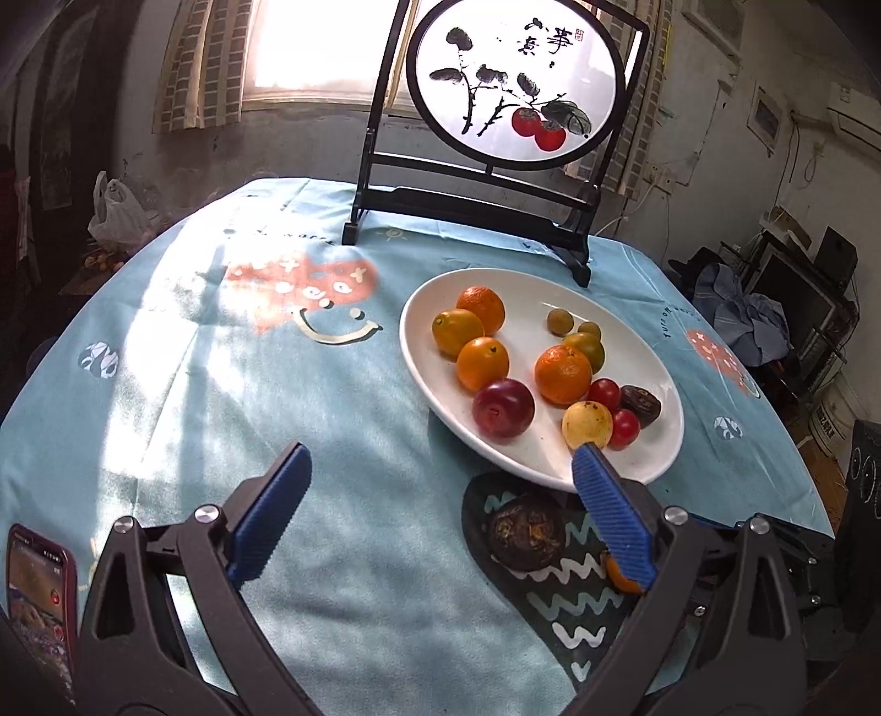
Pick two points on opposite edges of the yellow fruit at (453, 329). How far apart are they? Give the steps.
Real size: about 3.7 cm
Endpoints: (437, 344), (473, 314)
Apparent size = sqrt((473 - 437)^2 + (344 - 314)^2) = 47 px
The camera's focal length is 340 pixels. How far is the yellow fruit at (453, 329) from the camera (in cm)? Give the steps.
Depth = focal length * real size / apparent size = 340 * 3.7 / 47 = 26.8 cm
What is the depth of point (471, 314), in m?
0.26
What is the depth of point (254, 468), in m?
0.17
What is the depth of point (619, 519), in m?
0.07
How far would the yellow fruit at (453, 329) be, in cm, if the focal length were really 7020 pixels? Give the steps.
Depth = focal length * real size / apparent size = 7020 * 3.7 / 47 = 552.6 cm
